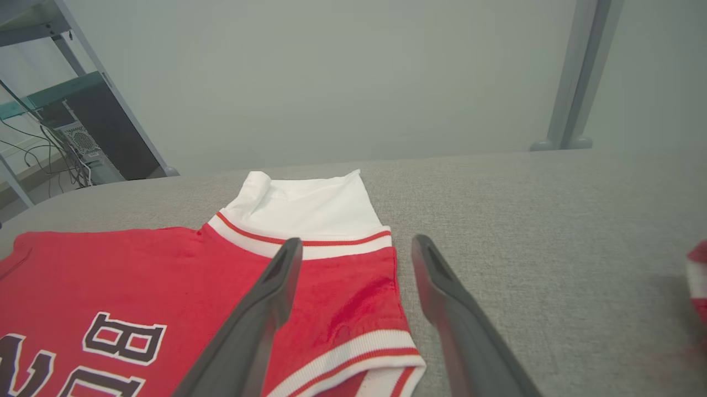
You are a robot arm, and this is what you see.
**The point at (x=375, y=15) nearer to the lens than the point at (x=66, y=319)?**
No

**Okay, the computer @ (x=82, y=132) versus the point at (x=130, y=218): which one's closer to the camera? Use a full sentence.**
In this photo, of the computer @ (x=82, y=132) and the point at (x=130, y=218), the one closer to the camera is the point at (x=130, y=218).

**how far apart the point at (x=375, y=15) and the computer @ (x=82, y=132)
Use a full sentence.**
Between the point at (x=375, y=15) and the computer @ (x=82, y=132), the distance is 41.5 inches.

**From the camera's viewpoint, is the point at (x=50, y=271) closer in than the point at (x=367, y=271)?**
No

